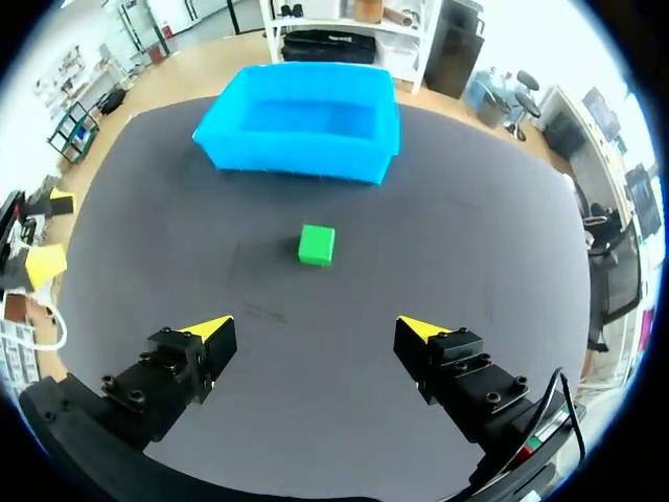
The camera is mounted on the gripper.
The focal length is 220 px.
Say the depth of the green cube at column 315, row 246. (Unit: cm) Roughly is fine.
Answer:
20 centimetres
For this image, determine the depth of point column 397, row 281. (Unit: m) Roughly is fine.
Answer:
0.22 metres
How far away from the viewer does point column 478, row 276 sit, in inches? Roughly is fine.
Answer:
8 inches
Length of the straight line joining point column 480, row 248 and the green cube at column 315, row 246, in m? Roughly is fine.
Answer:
0.20 metres
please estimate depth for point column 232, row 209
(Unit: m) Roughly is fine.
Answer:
0.25 metres
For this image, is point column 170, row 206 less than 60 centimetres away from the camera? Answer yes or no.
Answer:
yes
